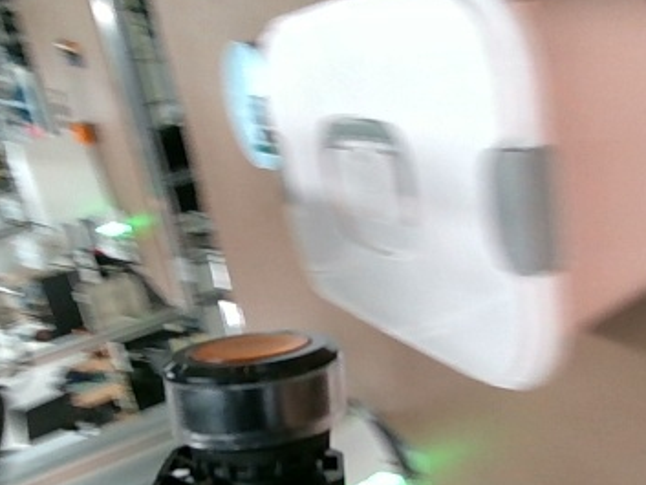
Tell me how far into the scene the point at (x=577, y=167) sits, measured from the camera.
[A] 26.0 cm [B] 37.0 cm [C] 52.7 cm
[B]
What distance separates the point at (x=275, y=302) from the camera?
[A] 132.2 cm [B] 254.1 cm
[A]
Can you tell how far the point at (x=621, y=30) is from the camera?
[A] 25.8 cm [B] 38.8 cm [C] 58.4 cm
[B]
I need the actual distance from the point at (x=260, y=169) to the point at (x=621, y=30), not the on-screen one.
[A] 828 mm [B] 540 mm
[A]
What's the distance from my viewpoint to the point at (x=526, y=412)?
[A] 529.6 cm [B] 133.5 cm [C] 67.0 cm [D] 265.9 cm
[C]
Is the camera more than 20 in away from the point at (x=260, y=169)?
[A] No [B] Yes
[B]
